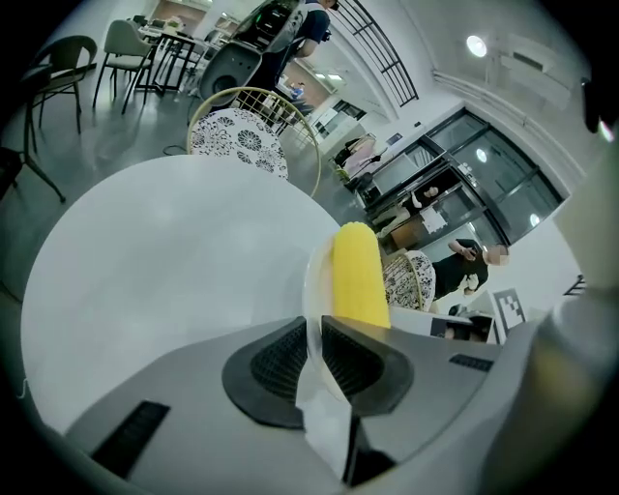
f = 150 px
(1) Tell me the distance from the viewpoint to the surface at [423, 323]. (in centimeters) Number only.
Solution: 11.9
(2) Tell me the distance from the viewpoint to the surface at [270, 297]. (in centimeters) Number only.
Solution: 14.9
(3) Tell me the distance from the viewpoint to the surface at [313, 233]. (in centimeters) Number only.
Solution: 26.2
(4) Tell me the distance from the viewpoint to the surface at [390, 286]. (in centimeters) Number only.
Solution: 62.3
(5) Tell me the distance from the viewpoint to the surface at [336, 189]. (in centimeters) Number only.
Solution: 306.8
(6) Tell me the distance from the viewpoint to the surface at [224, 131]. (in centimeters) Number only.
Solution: 39.3
